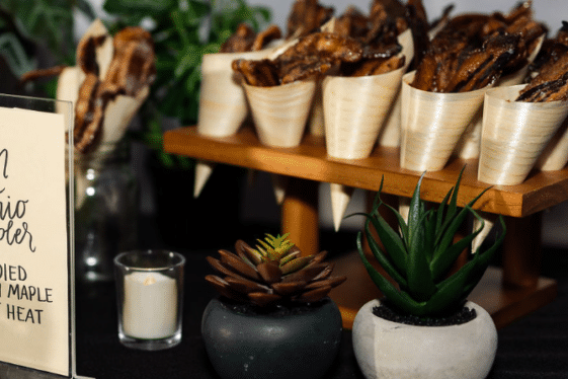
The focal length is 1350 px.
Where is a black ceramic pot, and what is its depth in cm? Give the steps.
Pixel: (271, 346)
Endpoints: (206, 346), (338, 346)
Size in the image = 338 - 206 = 132 px
Physical size ≈ 8.4 cm
Distance = focal length * physical size / size in the image = 1350 * 8.4 / 132 = 85.9 cm
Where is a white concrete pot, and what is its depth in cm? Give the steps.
Pixel: (424, 357)
Endpoints: (353, 354), (492, 360)
Size in the image = sqrt((492 - 353)^2 + (360 - 354)^2) = 139 px
Physical size ≈ 8.6 cm
Distance = focal length * physical size / size in the image = 1350 * 8.6 / 139 = 83.5 cm
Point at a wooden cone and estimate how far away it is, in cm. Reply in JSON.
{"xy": [516, 134], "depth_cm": 89.1}
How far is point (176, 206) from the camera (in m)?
1.20
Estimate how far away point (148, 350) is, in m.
0.95
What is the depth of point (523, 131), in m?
0.89
